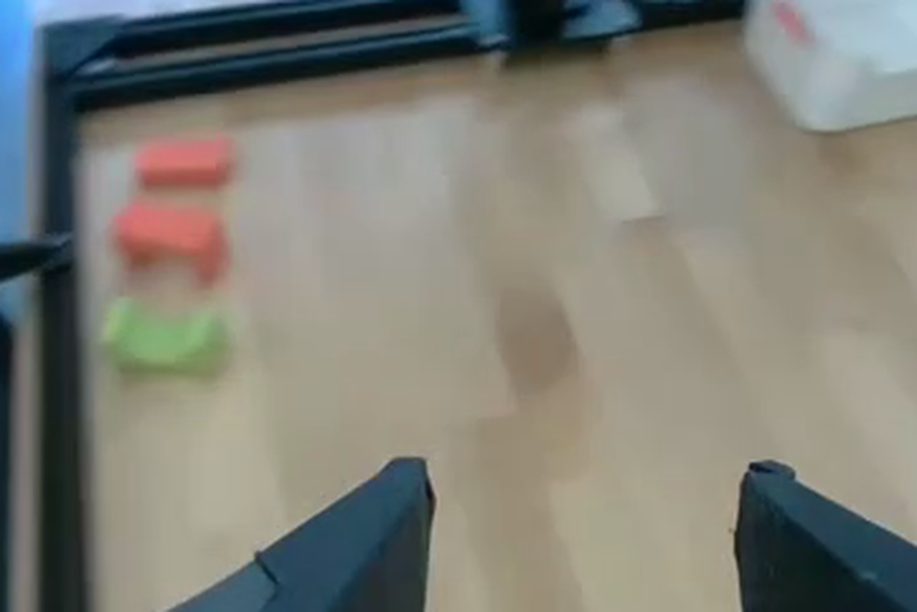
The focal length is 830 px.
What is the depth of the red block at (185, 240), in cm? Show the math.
True span ≈ 7.0 cm
Edge pixels: (115, 221), (225, 251)
Span in pixels = sqrt((225 - 115)^2 + (251 - 221)^2) = 114 px
Distance = focal length * true span / span in pixels = 830 * 7.0 / 114 = 51.0 cm
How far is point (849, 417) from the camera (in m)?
0.496
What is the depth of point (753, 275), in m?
0.553
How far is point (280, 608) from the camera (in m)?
0.066
